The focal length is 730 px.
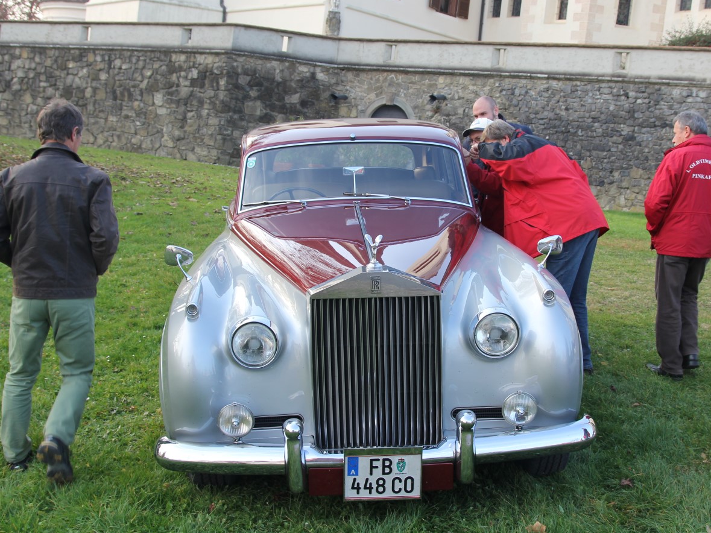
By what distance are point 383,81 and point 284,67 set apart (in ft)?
9.79

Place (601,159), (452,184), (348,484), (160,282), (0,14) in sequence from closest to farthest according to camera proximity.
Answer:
1. (348,484)
2. (452,184)
3. (160,282)
4. (601,159)
5. (0,14)

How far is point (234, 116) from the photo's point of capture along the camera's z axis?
70.4 feet

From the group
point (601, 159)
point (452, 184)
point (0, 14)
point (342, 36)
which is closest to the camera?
point (452, 184)

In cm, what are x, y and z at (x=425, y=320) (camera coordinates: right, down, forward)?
(32, 24, 329)

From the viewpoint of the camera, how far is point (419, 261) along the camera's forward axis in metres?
3.62

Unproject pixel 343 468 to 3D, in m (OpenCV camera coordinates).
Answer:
(-0.05, 0.86, 3.14)

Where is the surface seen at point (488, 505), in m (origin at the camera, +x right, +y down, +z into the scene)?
(0.63, 1.14, 3.49)

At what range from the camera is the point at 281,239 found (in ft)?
12.9

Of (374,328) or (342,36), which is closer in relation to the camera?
(374,328)

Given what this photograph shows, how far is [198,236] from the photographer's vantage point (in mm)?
9269

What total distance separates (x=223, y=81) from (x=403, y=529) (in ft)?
64.5

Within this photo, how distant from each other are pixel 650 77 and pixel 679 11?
373 inches

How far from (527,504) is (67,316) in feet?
7.89

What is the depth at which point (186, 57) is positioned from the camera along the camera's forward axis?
21.9 meters

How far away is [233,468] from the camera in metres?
3.17

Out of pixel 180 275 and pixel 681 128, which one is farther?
pixel 180 275

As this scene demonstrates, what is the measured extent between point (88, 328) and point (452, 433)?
188cm

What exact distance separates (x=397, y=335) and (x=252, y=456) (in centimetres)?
81

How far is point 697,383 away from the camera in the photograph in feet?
17.0

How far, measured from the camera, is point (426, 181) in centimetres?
472

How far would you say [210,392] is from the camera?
3.29 metres

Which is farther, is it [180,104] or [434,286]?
[180,104]
